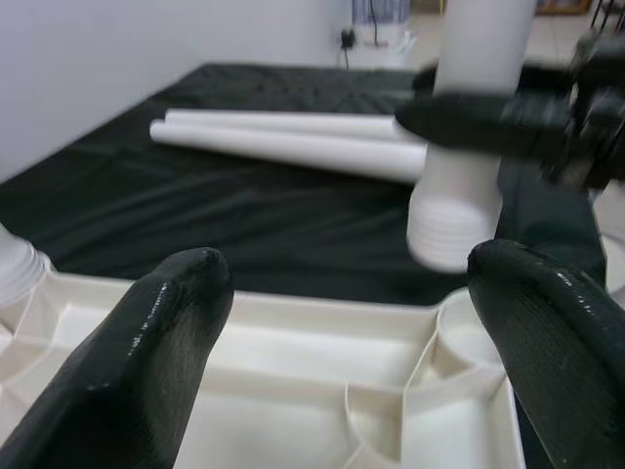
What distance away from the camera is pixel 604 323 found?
61 mm

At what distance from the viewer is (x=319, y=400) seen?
0.228 metres

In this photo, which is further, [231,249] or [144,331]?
[231,249]

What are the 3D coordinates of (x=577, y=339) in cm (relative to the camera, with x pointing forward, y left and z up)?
(6.3, -4.1, -1.7)

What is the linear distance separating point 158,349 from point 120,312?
0.034 ft

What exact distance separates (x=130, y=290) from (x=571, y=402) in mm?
78

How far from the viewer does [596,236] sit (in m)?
0.350

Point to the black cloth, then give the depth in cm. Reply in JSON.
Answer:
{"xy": [194, 215], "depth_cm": 40.5}

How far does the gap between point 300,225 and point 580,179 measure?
254mm

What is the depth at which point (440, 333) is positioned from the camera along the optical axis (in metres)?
0.241

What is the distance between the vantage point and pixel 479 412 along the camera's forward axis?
8.79 inches

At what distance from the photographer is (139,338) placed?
0.061m

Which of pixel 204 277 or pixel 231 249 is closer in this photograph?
pixel 204 277

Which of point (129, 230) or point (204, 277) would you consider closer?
point (204, 277)

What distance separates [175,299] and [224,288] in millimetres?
27

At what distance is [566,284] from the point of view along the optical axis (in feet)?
0.227

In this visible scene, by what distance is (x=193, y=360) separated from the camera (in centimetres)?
7.8

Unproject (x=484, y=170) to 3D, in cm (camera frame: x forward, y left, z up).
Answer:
(18.4, -7.7, 2.9)
